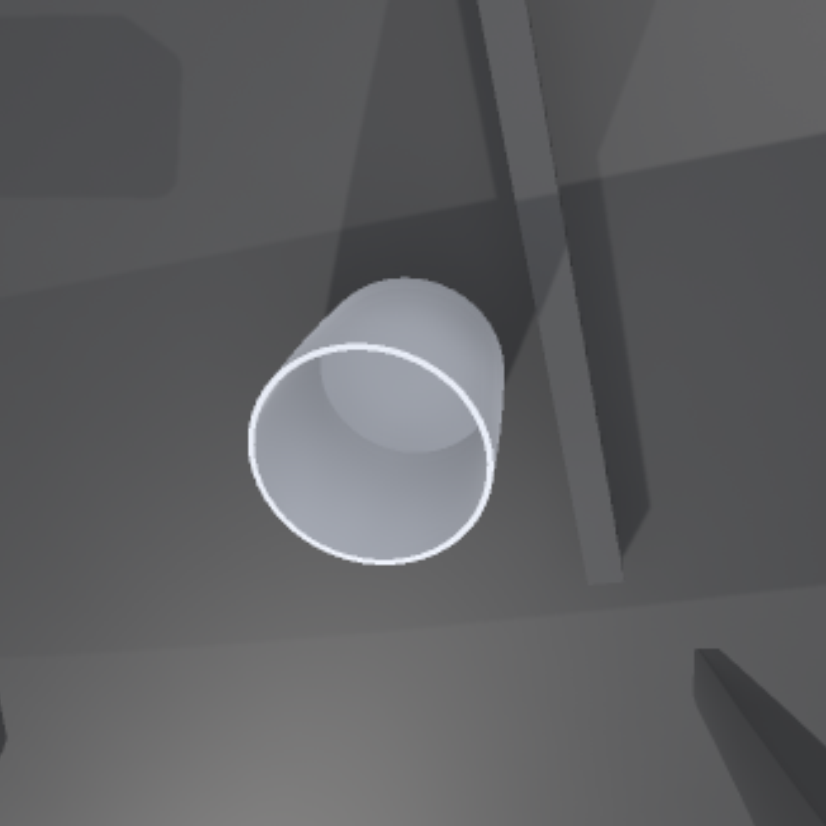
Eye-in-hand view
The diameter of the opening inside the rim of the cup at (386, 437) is 5.6cm.
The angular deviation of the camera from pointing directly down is 28 degrees.
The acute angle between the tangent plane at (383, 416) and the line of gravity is 90 degrees.
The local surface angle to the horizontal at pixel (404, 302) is 88 degrees.
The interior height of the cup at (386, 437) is 5.3cm.
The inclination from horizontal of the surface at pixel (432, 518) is 90 degrees.
